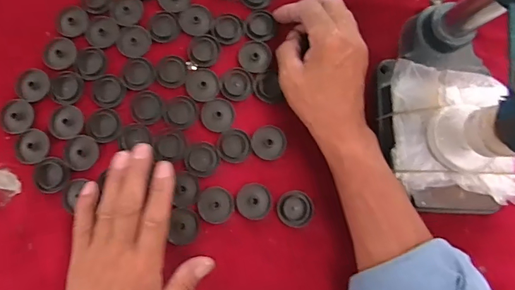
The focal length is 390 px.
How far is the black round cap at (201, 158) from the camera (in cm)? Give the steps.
Edges: (201, 143), (201, 177)
True size: about 3.4 cm
Size in the image = 177 - 143 = 34 px
Depth = focal length * true size / size in the image = 390 * 3.4 / 34 = 39.0 cm
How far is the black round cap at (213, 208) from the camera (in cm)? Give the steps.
Edges: (196, 205), (234, 205)
True size: about 3.5 cm
Size in the image = 234 - 196 = 38 px
Depth = focal length * true size / size in the image = 390 * 3.5 / 38 = 35.9 cm
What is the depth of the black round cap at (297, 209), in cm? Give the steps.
Edges: (275, 209), (313, 209)
True size: about 3.6 cm
Size in the image = 313 - 275 = 38 px
Depth = focal length * true size / size in the image = 390 * 3.6 / 38 = 36.9 cm
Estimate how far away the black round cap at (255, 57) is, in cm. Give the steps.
Edges: (237, 57), (272, 57)
True size: about 3.5 cm
Size in the image = 272 - 237 = 35 px
Depth = focal length * true size / size in the image = 390 * 3.5 / 35 = 39.0 cm
